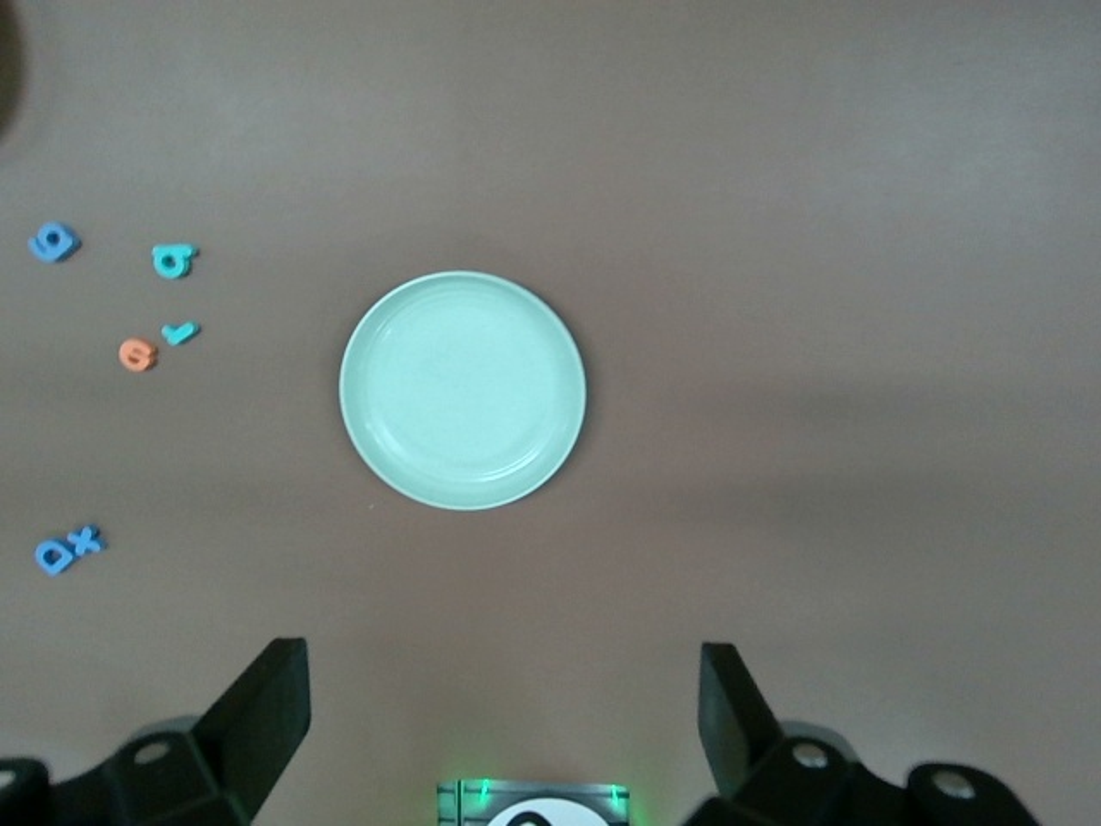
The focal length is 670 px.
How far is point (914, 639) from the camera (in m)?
0.62
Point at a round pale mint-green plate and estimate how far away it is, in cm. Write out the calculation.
Pixel: (460, 370)
Edge pixels: (339, 390), (584, 390)
Size in pixels = 584 - 339 = 245 px
Physical size ≈ 19.8 cm
Depth = focal length · physical size / size in pixels = 670 · 19.8 / 245 = 54.1 cm
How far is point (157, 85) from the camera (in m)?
0.50
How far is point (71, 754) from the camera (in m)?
0.67
